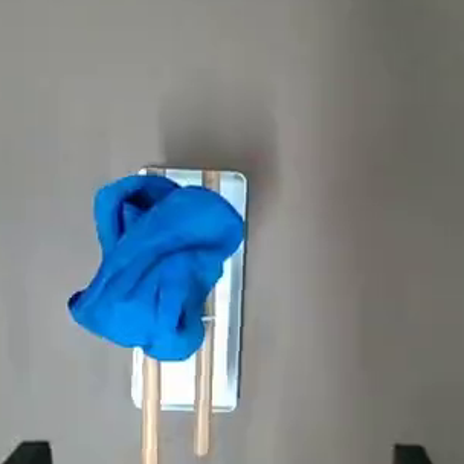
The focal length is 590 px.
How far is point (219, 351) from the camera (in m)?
0.59
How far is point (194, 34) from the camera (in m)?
0.56
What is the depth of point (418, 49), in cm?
56.1
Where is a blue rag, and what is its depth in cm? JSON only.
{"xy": [168, 237], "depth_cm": 41.5}
